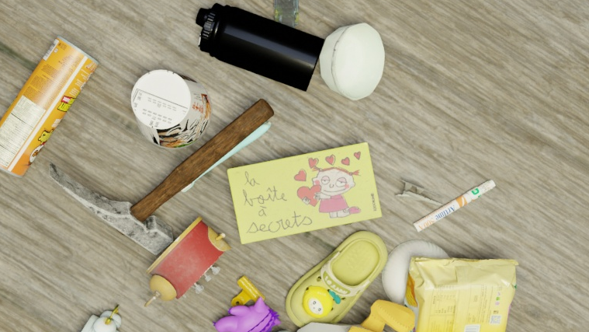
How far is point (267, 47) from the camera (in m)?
1.064
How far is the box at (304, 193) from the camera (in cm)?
110.7
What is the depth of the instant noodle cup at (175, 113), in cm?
108.3
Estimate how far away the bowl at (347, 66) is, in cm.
111.2
